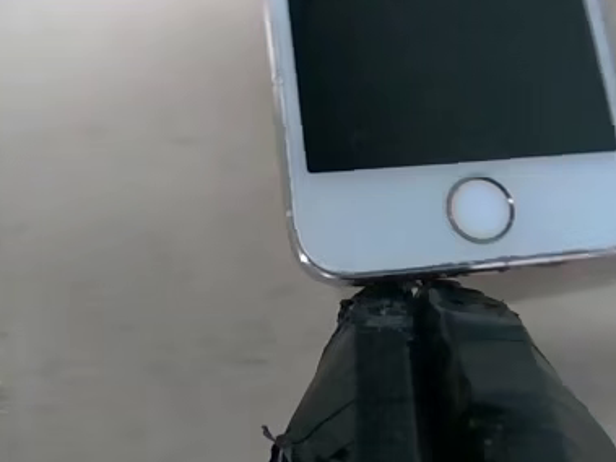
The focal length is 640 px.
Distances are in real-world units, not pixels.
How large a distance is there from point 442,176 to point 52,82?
72mm

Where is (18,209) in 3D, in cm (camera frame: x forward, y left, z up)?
(11.5, 5.1, 0.4)

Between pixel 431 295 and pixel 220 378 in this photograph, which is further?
pixel 220 378

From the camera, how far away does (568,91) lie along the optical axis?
0.105 metres

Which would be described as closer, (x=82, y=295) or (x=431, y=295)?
(x=431, y=295)

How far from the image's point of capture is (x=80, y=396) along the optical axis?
10.8cm

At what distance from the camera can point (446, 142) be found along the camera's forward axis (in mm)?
101

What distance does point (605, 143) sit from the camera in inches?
4.09

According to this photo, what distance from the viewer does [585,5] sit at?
4.34 inches

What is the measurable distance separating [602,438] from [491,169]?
0.049 metres

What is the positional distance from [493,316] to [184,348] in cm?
5.3

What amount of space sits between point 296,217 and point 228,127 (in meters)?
0.024

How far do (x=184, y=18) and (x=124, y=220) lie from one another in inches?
1.50

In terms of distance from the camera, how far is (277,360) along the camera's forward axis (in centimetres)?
10.5

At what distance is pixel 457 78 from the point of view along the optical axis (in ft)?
0.340

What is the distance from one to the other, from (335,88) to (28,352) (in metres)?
0.068

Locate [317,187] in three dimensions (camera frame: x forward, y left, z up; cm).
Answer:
(10.0, -0.2, 0.7)

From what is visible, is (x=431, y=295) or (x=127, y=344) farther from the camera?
(x=127, y=344)

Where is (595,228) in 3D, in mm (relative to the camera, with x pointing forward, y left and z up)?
(100, -46, 0)

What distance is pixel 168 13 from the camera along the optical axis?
119 millimetres

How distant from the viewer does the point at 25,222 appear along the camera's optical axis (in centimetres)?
11.5
